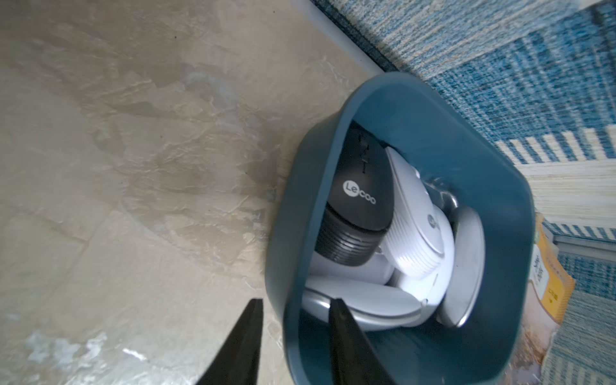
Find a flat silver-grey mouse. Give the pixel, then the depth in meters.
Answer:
[360,306], 0.127 meters

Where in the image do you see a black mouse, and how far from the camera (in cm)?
(356, 196), 12.3 cm

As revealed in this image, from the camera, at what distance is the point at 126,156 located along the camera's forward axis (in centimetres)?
11.3

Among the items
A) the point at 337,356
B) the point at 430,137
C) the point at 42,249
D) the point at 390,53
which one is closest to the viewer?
the point at 337,356

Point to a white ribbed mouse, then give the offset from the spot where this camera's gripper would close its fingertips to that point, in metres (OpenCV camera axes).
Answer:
(413, 220), offset (0.075, -0.030, 0.046)

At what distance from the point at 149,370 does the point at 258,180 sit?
4.64 inches

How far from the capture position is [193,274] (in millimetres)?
130

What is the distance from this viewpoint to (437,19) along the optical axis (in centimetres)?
15.5

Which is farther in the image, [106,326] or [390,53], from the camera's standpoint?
[390,53]

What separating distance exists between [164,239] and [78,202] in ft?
0.135

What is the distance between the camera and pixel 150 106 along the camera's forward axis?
0.117 metres

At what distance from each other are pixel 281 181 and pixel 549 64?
21.6cm

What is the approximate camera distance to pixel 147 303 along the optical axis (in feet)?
0.393

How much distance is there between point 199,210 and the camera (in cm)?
13.1

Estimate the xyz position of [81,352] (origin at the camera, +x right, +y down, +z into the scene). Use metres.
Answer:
(-0.108, 0.078, 0.107)

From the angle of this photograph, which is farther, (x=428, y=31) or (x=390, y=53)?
(x=390, y=53)

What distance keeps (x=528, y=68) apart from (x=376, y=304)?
0.206 metres

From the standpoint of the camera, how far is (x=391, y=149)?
16.1cm

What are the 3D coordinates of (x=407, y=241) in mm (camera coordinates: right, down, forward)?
(72, 33, 141)

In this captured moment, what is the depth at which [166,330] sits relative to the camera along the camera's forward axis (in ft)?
0.408
